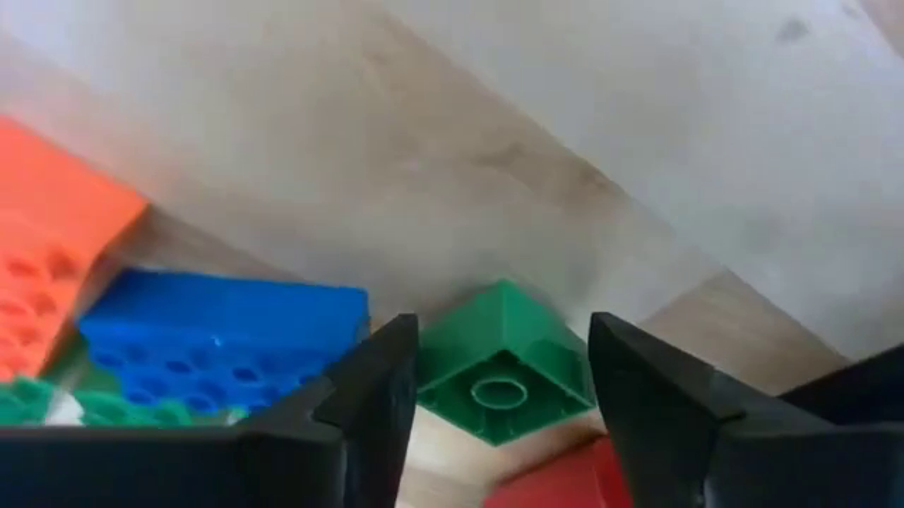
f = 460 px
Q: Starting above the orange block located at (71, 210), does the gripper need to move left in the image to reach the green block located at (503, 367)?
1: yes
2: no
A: 2
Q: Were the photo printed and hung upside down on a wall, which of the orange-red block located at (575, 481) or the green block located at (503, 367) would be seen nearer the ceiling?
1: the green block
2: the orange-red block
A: 2
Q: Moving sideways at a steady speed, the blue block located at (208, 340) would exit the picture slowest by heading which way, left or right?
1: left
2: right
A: 2
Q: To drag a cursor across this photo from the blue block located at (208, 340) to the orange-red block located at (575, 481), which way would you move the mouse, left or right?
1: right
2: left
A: 1
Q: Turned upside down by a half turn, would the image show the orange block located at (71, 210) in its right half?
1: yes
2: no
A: 1
